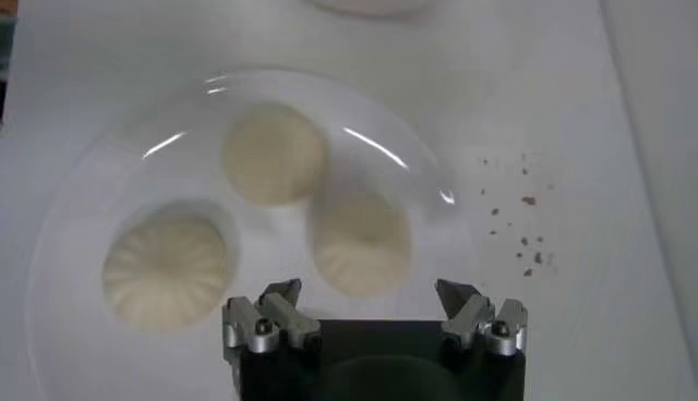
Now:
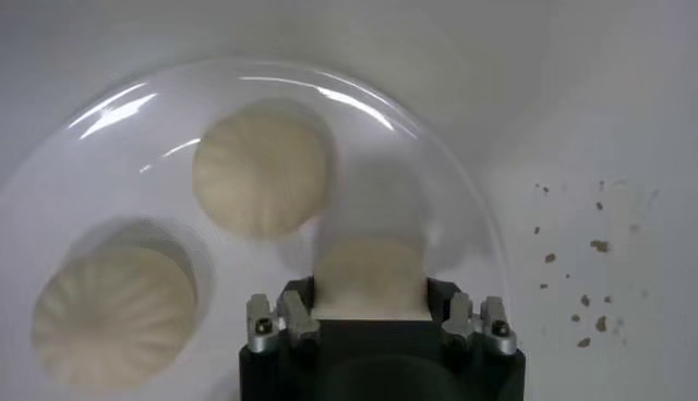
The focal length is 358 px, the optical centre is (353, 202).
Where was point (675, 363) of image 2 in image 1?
[592, 282]
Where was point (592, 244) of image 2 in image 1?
[523, 200]
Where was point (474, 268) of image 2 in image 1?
[441, 220]
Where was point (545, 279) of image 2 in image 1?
[493, 227]
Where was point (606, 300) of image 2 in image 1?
[539, 239]
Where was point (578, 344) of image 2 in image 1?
[524, 274]
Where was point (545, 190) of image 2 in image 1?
[485, 162]
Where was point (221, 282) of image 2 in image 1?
[247, 246]
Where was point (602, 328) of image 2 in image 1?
[539, 261]
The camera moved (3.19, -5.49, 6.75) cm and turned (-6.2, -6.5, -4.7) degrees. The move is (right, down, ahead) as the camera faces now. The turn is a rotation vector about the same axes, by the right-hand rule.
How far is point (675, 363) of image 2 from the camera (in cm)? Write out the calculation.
In image 1: (592, 282)
Lens distortion: small
With the camera's turn undone = (592, 282) rotated by (6.2, 6.5, 4.7) degrees = (643, 269)
Disparity in y = 269 − 363 = -94 px
Pixels from centre = 269 − 202 = 67 px
Depth = (focal length × move down − pixels from centre × move ahead) ÷ disparity = (358 × (-5.49) − 67 × 6.75) ÷ (-94) = (-1965.42 − 452.25) ÷ (-94) = -2417.67 ÷ (-94) = 25.7 cm
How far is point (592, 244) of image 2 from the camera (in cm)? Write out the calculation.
In image 1: (523, 200)
Lens distortion: small
With the camera's turn undone = (523, 200) rotated by (6.2, 6.5, 4.7) degrees = (578, 176)
Disparity in y = 176 − 244 = -68 px
Pixels from centre = 176 − 202 = -26 px
Depth = (focal length × move down − pixels from centre × move ahead) ÷ disparity = (358 × (-5.49) − (-26) × 6.75) ÷ (-68) = (-1965.42 − (-175.5)) ÷ (-68) = -1789.92 ÷ (-68) = 26.3 cm
